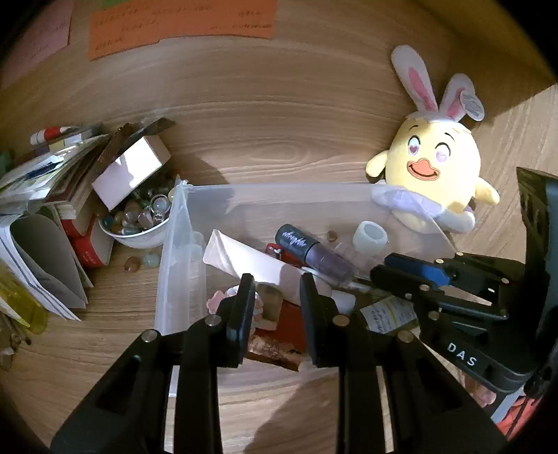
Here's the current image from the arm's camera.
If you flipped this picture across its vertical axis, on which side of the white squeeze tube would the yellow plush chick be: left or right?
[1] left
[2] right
1
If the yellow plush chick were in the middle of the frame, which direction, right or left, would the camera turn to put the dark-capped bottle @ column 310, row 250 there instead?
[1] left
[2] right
1
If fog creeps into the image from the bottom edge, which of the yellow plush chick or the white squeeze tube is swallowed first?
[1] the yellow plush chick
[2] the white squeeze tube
2
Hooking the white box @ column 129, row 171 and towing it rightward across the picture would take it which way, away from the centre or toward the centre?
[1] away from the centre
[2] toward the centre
2
